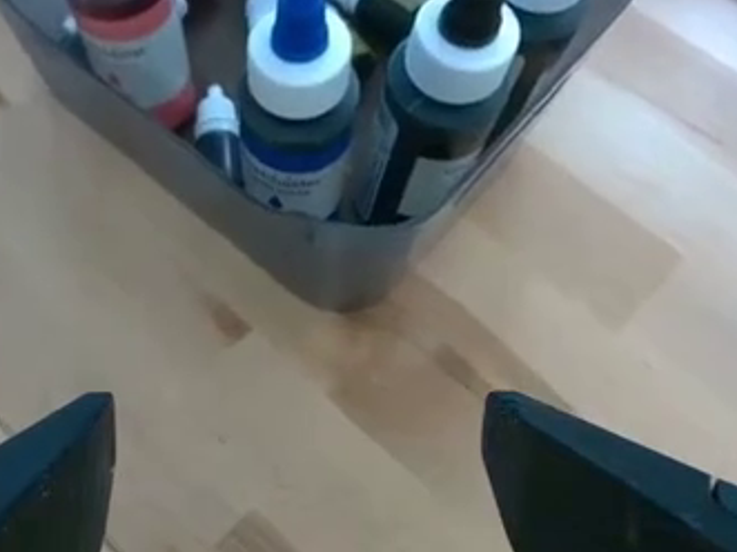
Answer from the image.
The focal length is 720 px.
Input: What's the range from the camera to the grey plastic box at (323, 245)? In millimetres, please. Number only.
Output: 214
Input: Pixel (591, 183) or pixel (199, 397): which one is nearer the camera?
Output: pixel (199, 397)
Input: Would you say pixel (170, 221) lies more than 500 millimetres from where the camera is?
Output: No
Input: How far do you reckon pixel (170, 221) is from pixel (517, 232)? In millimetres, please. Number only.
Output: 132
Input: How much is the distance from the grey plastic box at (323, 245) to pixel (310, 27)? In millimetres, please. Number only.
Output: 62
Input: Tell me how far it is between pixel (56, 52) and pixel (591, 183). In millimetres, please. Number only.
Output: 205
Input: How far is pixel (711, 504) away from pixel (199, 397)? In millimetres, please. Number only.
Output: 194
